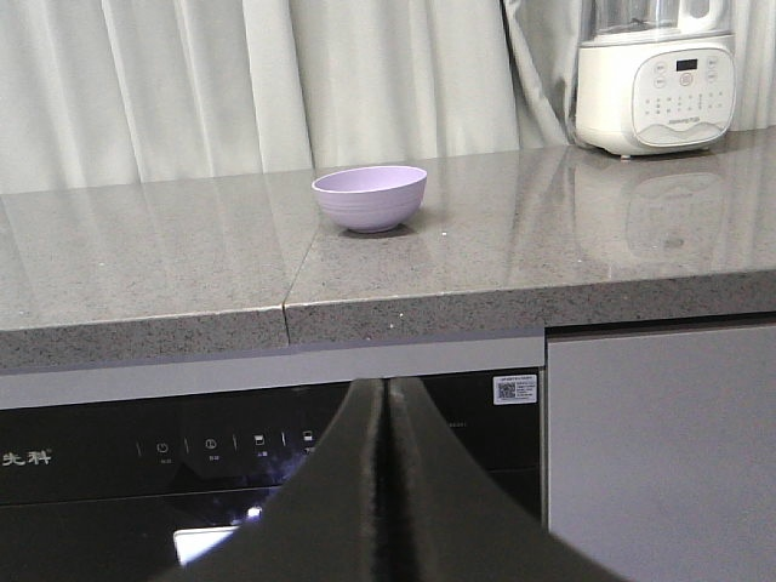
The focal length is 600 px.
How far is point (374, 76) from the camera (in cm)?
107.0
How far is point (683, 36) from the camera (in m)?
0.850
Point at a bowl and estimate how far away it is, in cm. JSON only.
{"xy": [370, 199], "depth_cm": 63.9}
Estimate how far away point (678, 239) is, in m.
0.576
